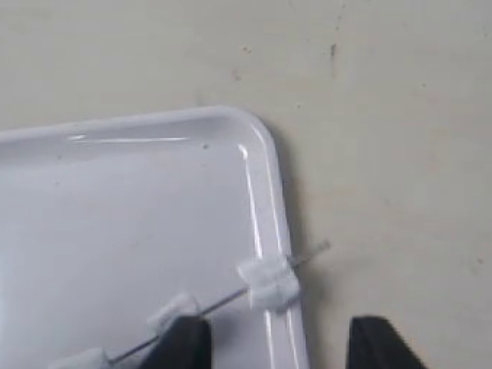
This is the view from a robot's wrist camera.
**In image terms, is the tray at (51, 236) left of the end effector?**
yes

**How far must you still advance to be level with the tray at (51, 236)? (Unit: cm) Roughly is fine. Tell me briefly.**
The axial distance from the jaws to the tray at (51, 236) is 25 centimeters.

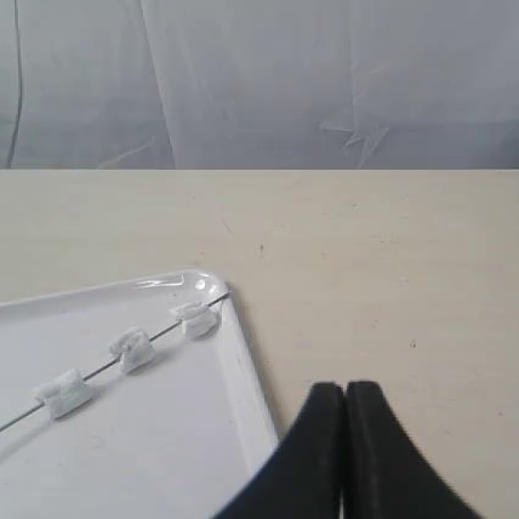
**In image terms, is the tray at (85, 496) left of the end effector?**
yes

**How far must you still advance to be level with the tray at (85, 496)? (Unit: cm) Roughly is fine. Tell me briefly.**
The axial distance from the jaws to the tray at (85, 496) is 16 centimeters.

